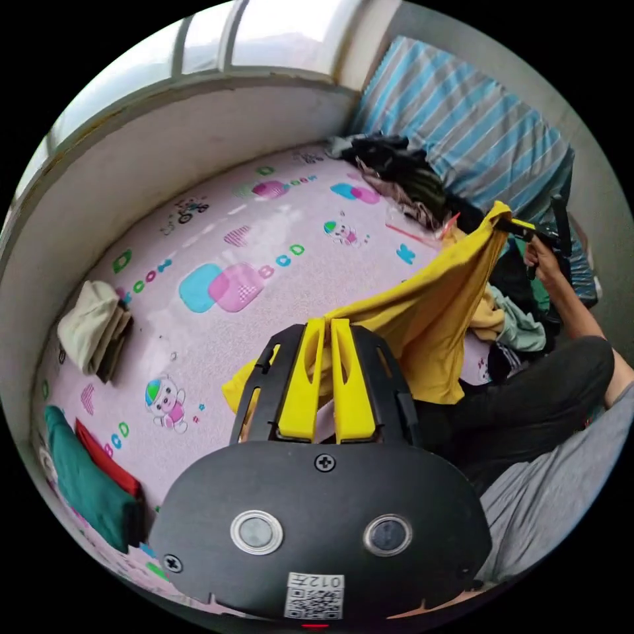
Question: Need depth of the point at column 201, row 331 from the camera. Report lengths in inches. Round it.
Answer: 18

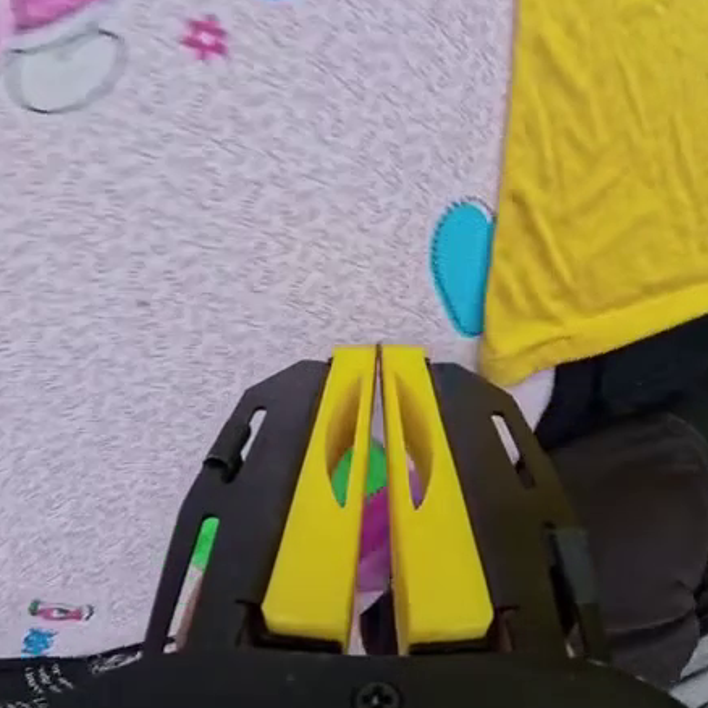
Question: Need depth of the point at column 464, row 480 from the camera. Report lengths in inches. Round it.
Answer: 3

